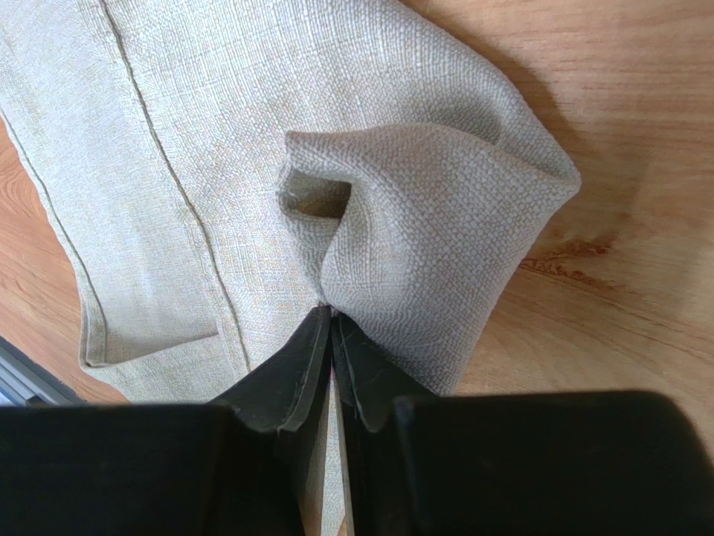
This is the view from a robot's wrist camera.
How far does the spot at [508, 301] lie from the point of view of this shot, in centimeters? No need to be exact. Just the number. 12
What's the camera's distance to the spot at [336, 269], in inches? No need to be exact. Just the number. 5
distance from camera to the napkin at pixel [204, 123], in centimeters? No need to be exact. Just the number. 16
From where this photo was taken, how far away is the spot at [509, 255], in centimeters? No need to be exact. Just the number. 11
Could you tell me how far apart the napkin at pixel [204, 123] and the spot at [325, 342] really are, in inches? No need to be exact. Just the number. 3
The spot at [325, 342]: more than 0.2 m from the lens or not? no
